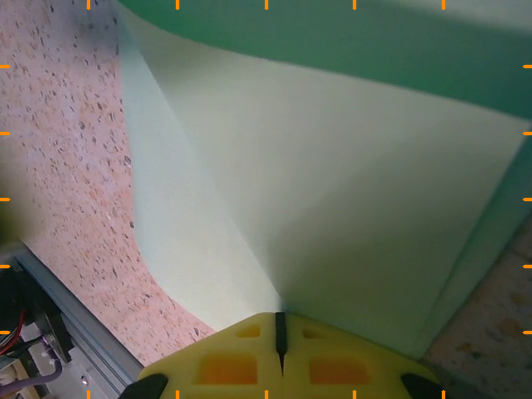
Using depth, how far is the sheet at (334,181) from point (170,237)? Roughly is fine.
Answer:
74 mm.
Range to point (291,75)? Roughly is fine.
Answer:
67 mm.
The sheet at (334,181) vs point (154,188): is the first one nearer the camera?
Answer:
Yep.
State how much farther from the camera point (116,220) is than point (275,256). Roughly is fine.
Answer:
61 mm.
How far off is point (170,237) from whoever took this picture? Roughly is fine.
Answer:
126 mm.
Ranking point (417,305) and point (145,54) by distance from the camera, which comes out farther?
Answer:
Point (145,54).
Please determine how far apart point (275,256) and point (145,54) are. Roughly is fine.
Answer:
60 mm.
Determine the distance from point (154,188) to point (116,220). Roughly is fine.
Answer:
39 mm.
